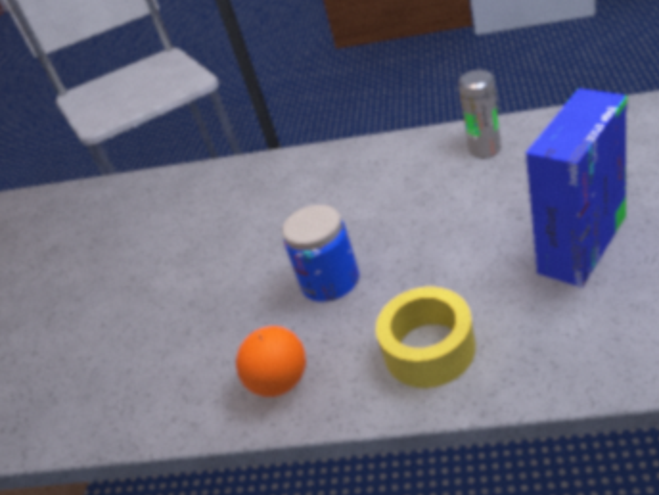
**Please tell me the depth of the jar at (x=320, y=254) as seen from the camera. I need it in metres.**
0.855 metres.

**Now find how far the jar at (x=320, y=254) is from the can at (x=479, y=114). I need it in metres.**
0.351 metres.

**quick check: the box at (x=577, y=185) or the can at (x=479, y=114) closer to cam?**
The box.

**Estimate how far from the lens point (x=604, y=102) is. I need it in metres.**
0.770 metres.

